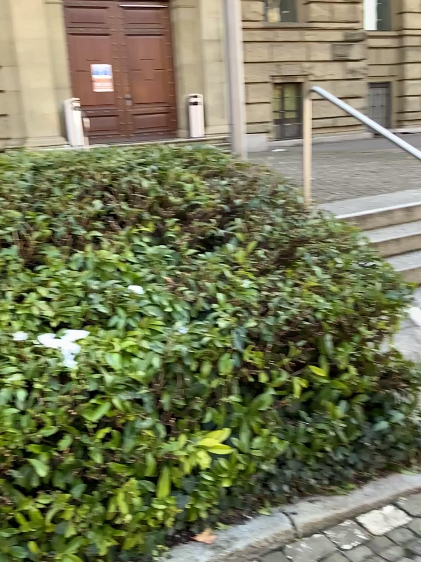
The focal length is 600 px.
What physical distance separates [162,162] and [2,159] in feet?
2.95

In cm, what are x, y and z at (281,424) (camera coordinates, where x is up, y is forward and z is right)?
(-62, 260, 31)

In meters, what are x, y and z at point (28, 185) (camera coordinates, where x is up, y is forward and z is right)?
(0.48, 3.00, -0.91)

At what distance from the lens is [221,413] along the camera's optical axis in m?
2.36

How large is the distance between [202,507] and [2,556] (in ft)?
2.46

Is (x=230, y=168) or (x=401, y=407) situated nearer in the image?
(x=401, y=407)

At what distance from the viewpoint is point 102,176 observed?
10.5 feet

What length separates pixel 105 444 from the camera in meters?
2.13

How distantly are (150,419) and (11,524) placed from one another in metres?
0.59

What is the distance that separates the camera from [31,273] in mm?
2455

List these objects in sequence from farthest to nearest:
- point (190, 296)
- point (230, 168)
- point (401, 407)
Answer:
point (230, 168) > point (401, 407) > point (190, 296)

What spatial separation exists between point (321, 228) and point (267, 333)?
2.88 ft

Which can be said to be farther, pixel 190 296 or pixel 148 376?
pixel 190 296

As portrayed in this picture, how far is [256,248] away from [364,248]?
23.1 inches

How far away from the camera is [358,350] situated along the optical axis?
103 inches

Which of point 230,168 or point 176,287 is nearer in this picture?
point 176,287

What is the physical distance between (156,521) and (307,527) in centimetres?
62

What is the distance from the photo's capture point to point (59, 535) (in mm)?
2101

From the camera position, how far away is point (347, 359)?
258cm

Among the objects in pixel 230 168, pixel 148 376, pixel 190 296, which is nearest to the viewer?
pixel 148 376

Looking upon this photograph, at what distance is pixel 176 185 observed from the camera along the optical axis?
10.7 ft

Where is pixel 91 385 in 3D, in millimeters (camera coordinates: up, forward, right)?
(-384, 2215, -442)

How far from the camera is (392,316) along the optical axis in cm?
271
